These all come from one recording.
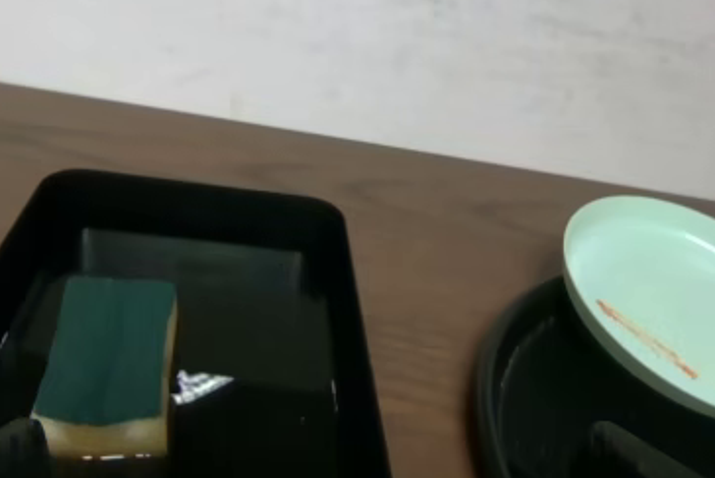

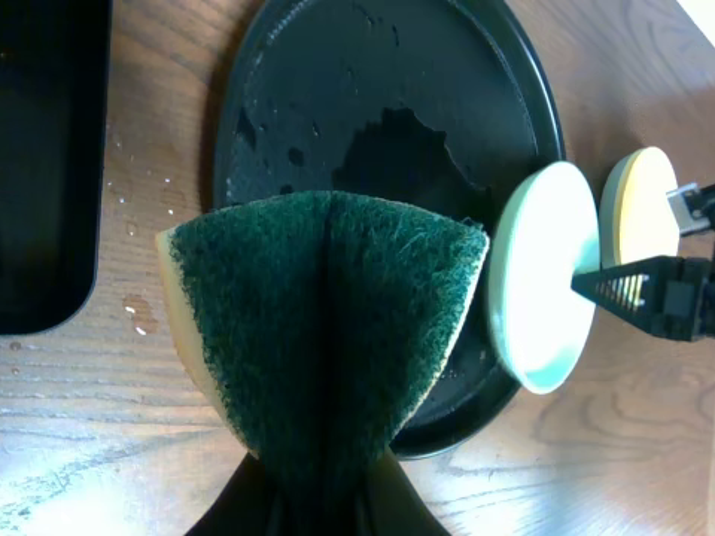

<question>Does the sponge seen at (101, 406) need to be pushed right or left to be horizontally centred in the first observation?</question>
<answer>Right.</answer>
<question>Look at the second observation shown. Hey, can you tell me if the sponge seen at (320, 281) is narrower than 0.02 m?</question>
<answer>No.</answer>
